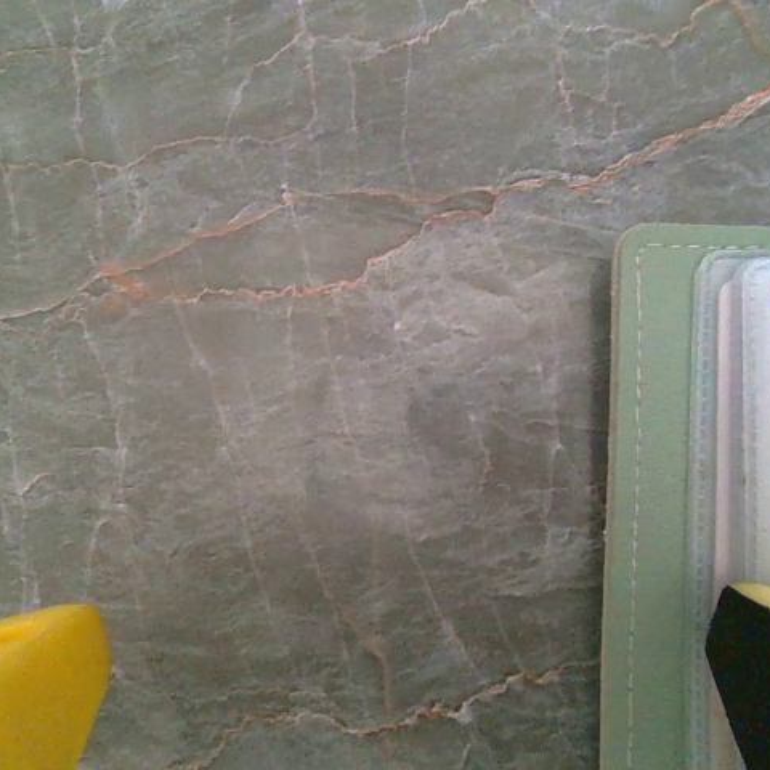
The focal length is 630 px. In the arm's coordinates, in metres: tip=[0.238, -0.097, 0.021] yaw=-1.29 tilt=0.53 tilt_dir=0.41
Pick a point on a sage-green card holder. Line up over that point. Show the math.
Sage-green card holder: pixel (687, 320)
Where the gripper would land: (415, 596)
Offset right in the picture ≈ 0.047 m
Offset up in the picture ≈ 0.046 m
Picture right, in the arm's axes = (cos(yaw), sin(yaw)) = (cos(-1.29), sin(-1.29)) = (0.277, -0.961)
Picture up, in the arm's axes = (-sin(yaw), cos(yaw)) = (0.961, 0.277)
Move = offset right · picture right + offset up · picture up = 0.047 · (0.277, -0.961) + 0.046 · (0.961, 0.277) = (0.057, -0.032) m
Target = tip + move = (0.238, -0.097) + (0.057, -0.032) = (0.295, -0.129) m
Distance to move = √(0.057² + (-0.032)²) = 0.065 m
Lined up before the move (within 0.02 m)? 0.065 ≥ 0.02, so no
